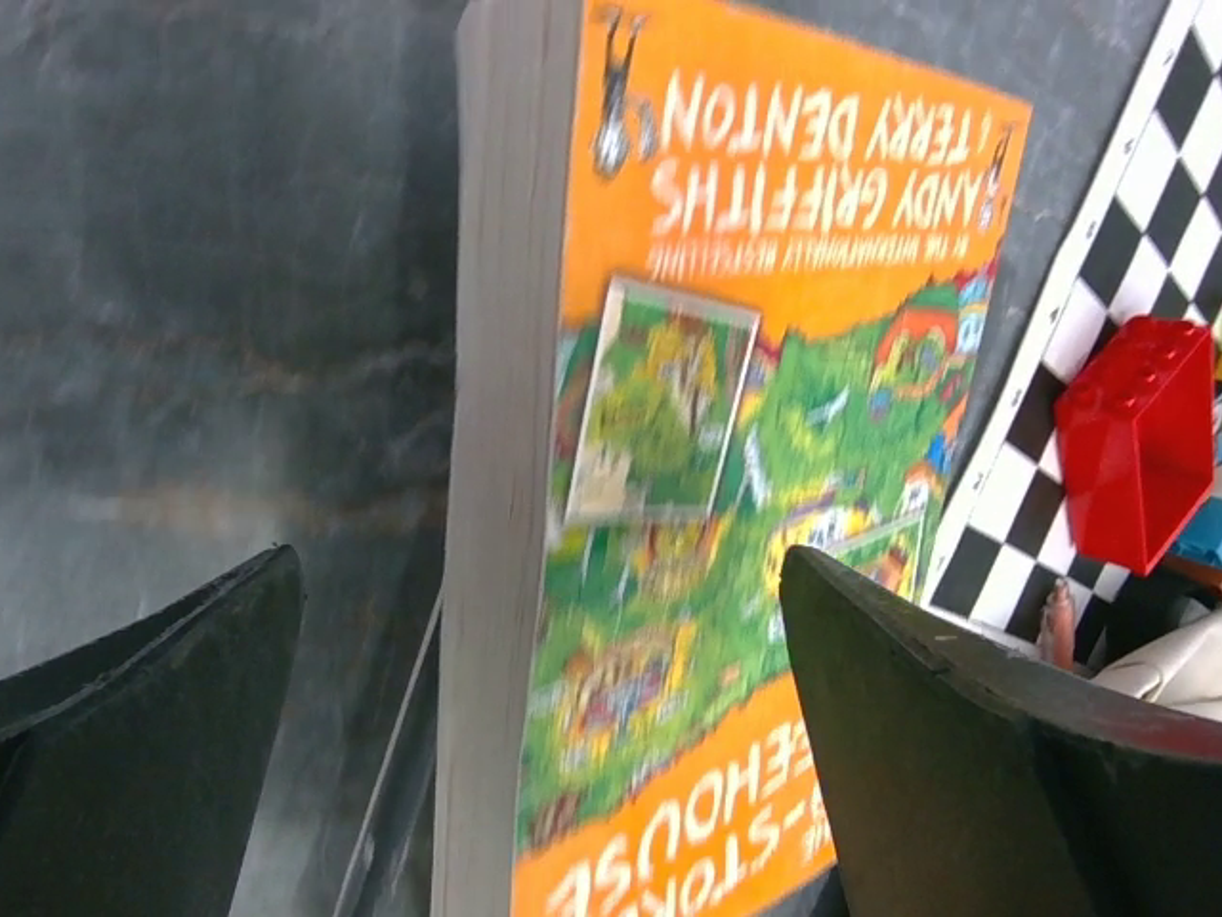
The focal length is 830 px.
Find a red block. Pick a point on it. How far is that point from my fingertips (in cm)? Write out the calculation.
Where the fingertips would meet: at (541, 564), depth ≈ 14.9 cm
Red block: at (1137, 400), depth ≈ 32.9 cm
Ahead = object depth - fingertip depth = 32.9 - 14.9 = 18.0 cm
Right of the fingertips ≈ 23.7 cm
Down from the fingertips ≈ -4.3 cm
Straight-line distance = sqrt(ahead^2 + right^2 + down^2) = sqrt(18.0^2 + 23.7^2 + (-4.3)^2) = 30.1 cm
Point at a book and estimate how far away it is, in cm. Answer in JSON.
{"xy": [737, 180], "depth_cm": 13.6}
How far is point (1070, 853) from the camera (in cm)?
6.6
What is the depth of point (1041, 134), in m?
0.297
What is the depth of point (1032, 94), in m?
0.287
